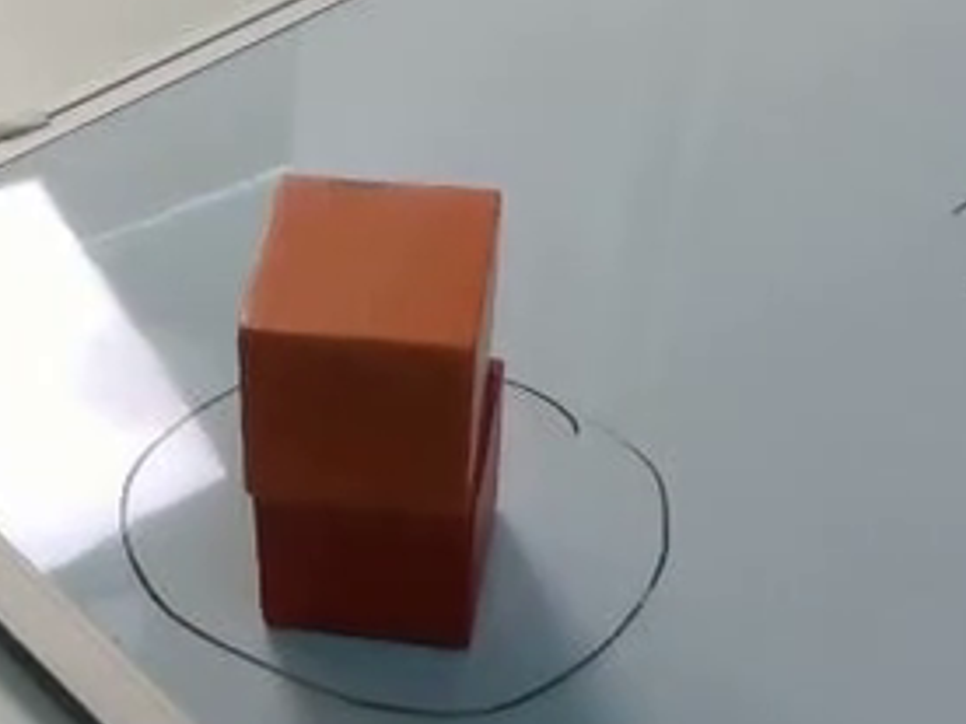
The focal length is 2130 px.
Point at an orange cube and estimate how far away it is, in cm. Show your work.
Location: (369, 323)
Opposite edges: (356, 506), (376, 182)
Span in pixels = sqrt((376 - 356)^2 + (506 - 182)^2) = 325 px
Actual span ≈ 6.9 cm
Distance = focal length * actual span / span in pixels = 2130 * 6.9 / 325 = 45.2 cm
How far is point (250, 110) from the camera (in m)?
0.652
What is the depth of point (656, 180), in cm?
62.0
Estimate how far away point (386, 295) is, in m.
0.434
